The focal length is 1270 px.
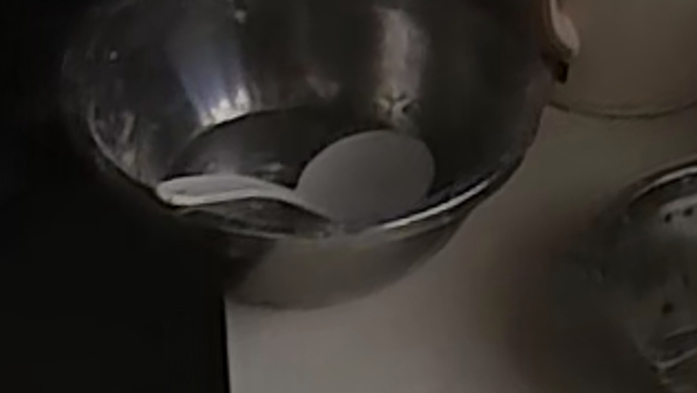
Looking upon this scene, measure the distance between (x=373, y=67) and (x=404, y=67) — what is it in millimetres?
18

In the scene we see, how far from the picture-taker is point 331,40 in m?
0.738

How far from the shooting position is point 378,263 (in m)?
0.680

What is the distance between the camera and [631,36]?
757 millimetres

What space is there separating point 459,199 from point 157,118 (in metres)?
0.225

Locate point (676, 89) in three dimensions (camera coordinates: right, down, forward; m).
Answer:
(0.194, -0.063, 0.782)

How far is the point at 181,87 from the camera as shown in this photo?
2.450 feet

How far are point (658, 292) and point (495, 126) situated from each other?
0.400 feet

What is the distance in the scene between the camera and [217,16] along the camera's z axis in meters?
0.752

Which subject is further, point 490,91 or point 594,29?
point 594,29

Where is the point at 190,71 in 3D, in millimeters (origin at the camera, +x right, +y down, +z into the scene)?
(-93, -73, 748)

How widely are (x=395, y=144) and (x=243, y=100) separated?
0.099 meters

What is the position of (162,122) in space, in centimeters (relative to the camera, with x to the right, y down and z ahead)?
(-11.1, -4.4, 75.2)

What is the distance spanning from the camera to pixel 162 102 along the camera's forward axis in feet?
2.448

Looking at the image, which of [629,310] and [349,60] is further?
[349,60]

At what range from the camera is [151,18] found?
739 millimetres

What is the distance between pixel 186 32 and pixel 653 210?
28.2 cm

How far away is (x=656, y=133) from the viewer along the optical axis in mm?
765

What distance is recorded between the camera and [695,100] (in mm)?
786

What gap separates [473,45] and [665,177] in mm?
120
